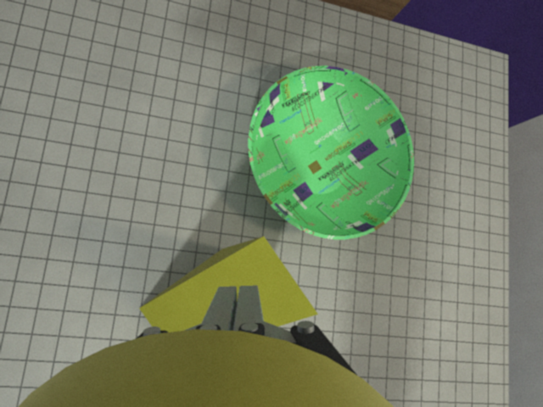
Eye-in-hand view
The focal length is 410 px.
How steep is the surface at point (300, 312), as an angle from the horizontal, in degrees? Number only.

61

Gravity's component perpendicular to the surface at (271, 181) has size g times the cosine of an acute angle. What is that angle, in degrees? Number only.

43

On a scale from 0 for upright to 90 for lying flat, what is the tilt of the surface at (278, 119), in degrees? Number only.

50

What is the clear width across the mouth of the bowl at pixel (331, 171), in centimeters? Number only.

18.5

